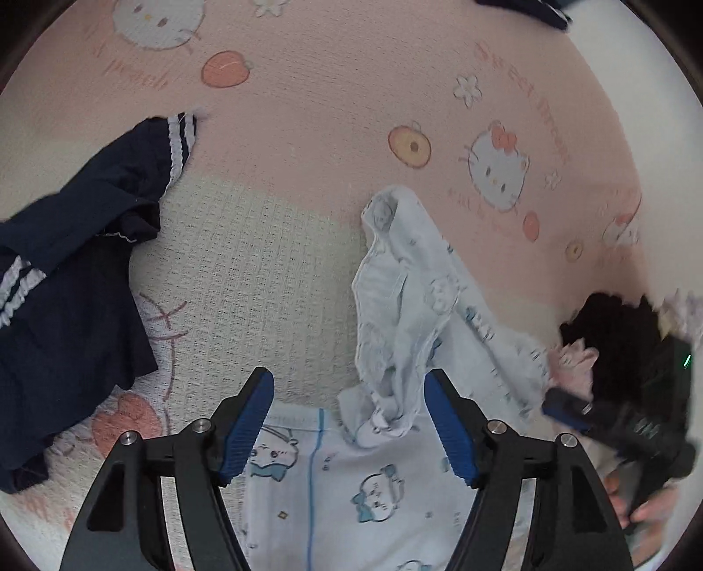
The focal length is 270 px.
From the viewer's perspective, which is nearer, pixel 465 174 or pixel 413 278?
pixel 413 278

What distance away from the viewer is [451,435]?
0.080 meters

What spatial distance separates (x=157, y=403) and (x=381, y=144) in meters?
0.343

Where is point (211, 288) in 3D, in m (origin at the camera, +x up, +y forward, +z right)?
(0.007, 0.154, -0.084)

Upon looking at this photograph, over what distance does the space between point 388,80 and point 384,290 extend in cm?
29.1

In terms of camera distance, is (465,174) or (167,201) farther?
(465,174)

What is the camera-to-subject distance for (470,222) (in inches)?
13.66

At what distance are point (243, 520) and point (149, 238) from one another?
17.7cm

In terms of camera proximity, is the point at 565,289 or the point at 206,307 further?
the point at 565,289

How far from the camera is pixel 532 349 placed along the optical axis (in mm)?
236

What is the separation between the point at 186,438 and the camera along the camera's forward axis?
65 mm

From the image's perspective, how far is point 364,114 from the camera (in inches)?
11.16

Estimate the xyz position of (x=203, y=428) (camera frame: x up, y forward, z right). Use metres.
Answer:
(-0.041, 0.070, -0.046)

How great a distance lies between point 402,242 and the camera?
22.1 cm

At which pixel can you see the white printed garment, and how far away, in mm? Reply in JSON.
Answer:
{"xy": [408, 316], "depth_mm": 190}

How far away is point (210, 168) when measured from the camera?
18.6 centimetres

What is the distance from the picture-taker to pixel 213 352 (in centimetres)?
14.0

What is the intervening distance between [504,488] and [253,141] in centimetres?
29.6
